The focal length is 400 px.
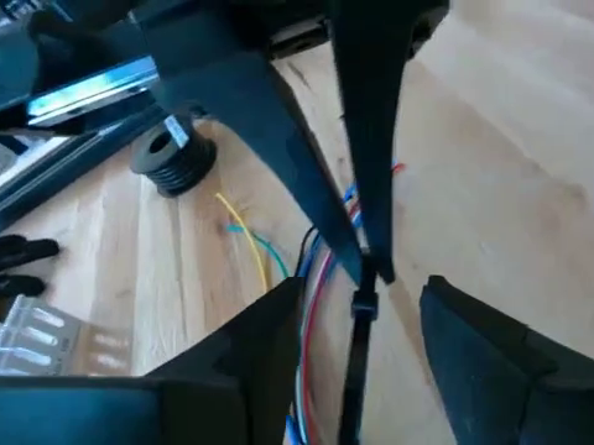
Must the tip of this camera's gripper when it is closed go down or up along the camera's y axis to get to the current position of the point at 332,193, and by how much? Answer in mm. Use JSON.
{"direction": "up", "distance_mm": 29}

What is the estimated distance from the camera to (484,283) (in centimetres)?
17.6

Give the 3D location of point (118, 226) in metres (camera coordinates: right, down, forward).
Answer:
(-0.157, 0.004, 0.366)

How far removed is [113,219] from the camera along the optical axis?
0.378 m

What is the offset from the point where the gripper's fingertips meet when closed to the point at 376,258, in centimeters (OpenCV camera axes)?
(0.7, -0.8, 2.0)

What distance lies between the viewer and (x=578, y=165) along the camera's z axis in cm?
18.3

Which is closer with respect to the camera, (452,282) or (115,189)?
(452,282)

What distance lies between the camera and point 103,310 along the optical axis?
1.006 feet

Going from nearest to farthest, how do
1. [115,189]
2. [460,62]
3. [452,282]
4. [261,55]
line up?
[261,55]
[452,282]
[460,62]
[115,189]

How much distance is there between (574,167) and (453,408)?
0.158 m

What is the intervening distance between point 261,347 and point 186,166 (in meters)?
0.281

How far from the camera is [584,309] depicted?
0.151 meters

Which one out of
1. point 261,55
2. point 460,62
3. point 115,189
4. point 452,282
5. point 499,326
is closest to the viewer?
point 499,326

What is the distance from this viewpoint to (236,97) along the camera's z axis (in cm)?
10.7

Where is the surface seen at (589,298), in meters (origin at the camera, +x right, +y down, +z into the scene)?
(0.119, 0.031, 0.152)

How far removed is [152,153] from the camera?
34.2cm

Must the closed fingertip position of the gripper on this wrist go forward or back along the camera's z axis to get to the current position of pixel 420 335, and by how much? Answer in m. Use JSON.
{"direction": "forward", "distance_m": 0.071}

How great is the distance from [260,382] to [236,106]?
0.074 meters

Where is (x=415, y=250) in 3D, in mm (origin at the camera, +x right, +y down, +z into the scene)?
(61, 14, 203)

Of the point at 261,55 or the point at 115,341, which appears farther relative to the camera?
the point at 115,341

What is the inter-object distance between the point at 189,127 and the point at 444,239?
0.751 ft

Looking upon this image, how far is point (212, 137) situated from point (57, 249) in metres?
0.182

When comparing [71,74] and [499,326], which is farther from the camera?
[71,74]

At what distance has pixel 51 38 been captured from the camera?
0.106 meters

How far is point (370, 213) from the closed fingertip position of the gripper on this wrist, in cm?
2.7

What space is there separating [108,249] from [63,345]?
0.090 meters

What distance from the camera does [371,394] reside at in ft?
0.576
